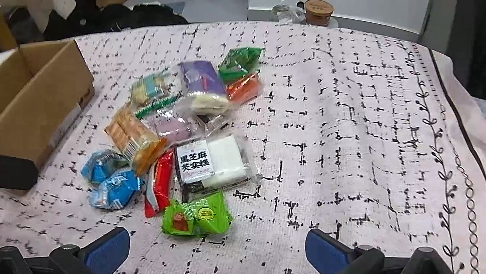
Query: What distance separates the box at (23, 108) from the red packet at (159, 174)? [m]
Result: 0.189 m
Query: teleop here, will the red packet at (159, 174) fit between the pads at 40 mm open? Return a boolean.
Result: true
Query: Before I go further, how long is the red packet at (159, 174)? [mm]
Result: 59 mm
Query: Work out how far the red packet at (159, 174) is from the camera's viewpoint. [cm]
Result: 27.0 cm
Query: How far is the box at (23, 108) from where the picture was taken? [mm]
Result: 272 mm
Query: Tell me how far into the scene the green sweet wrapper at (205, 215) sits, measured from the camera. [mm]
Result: 224 mm
